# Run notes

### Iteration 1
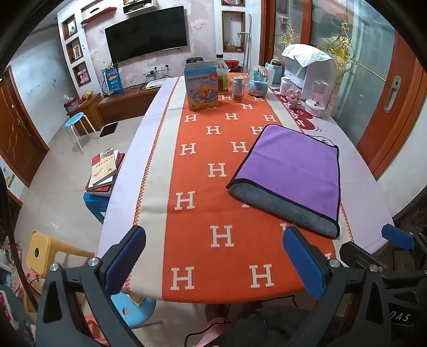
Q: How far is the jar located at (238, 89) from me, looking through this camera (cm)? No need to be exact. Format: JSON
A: {"estimate_cm": 60}
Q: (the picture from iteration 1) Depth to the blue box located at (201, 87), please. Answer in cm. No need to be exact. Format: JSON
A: {"estimate_cm": 54}

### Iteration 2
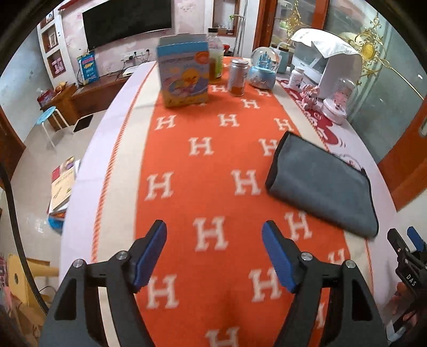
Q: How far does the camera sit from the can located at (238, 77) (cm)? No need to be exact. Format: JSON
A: {"estimate_cm": 39}
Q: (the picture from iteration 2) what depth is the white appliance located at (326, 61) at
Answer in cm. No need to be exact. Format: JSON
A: {"estimate_cm": 37}
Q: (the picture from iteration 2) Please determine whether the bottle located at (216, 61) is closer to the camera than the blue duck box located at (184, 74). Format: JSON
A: {"estimate": false}
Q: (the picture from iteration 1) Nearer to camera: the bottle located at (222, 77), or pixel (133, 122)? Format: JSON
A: {"estimate": "bottle located at (222, 77)"}
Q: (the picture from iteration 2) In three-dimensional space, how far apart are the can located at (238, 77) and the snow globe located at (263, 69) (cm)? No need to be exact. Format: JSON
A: {"estimate_cm": 13}
